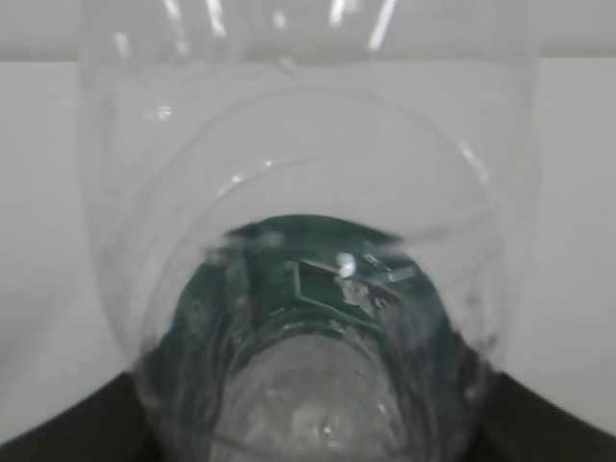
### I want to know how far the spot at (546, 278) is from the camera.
around 0.182 m

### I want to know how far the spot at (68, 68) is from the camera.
around 0.402 m

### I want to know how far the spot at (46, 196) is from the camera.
around 0.261 m

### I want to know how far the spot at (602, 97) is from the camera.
around 0.280 m

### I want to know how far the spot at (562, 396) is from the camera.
around 0.147 m

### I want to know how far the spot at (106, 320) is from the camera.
around 0.189 m

